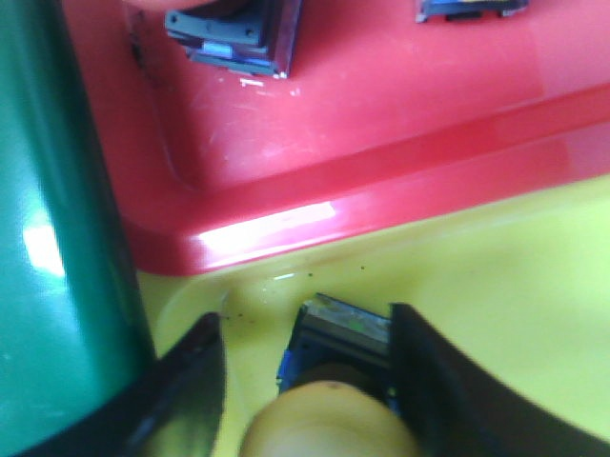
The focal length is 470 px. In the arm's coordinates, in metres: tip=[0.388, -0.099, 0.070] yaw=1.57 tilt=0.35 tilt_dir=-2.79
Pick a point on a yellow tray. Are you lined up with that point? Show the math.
Yellow tray: pixel (496, 275)
Going straight down, the gripper lands at: (314, 346)
Offset right in the picture: about 0.056 m
Offset up in the picture: about 0.009 m
Picture right, in the arm's axes = (cos(yaw), sin(yaw)) = (cos(1.57), sin(1.57)) = (0.001, 1.000)
Picture up, in the arm's axes = (-sin(yaw), cos(yaw)) = (-1.000, 0.001)
Move = offset right * picture right + offset up * picture up = 0.056 * (0.001, 1.000) + 0.009 * (-1.000, 0.001) = (-0.009, 0.056) m
Target = tip + move = (0.388, -0.099) + (-0.009, 0.056) = (0.379, -0.043) m
Length of the move = sqrt((-0.009)^2 + 0.056^2) = 0.057 m
Lined up (within 0.02 m)? 0.057 >= 0.02, so no
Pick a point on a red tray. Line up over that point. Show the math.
Red tray: pixel (381, 106)
Going straight down, the gripper lands at: (314, 346)
Offset right in the picture: about 0.019 m
Offset up in the picture: about 0.068 m
Picture right, in the arm's axes = (cos(yaw), sin(yaw)) = (cos(1.57), sin(1.57)) = (0.001, 1.000)
Picture up, in the arm's axes = (-sin(yaw), cos(yaw)) = (-1.000, 0.001)
Move = offset right * picture right + offset up * picture up = 0.019 * (0.001, 1.000) + 0.068 * (-1.000, 0.001) = (-0.068, 0.019) m
Target = tip + move = (0.388, -0.099) + (-0.068, 0.019) = (0.320, -0.080) m
Length of the move = sqrt((-0.068)^2 + 0.019^2) = 0.071 m
Lined up before moving (within 0.02 m)? 0.071 >= 0.02, so no
